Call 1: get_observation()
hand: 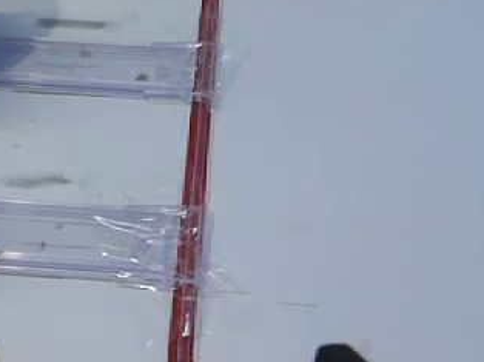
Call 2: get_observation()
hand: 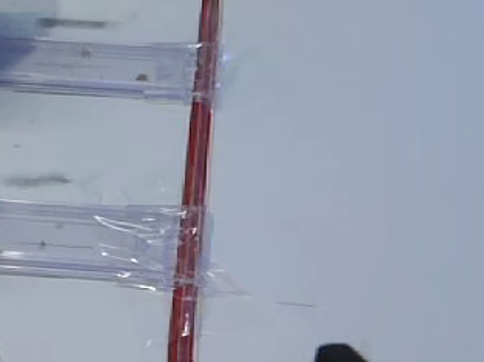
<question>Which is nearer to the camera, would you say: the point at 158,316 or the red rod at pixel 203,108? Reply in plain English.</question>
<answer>Between the point at 158,316 and the red rod at pixel 203,108, the one more in the foreground is the point at 158,316.</answer>
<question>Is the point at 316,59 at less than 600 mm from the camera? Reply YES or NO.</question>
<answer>YES</answer>
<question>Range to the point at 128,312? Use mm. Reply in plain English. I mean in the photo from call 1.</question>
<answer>The point at 128,312 sits 313 mm from the camera.</answer>
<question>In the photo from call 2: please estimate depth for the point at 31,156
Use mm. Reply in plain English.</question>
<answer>Measured from the camera, the point at 31,156 is 359 mm away.</answer>
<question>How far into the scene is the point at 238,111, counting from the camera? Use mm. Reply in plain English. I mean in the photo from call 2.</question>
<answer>The point at 238,111 has a depth from the camera of 387 mm.</answer>
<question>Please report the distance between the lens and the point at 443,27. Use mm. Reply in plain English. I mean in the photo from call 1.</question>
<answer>Seen from the camera, the point at 443,27 lies at a depth of 435 mm.</answer>
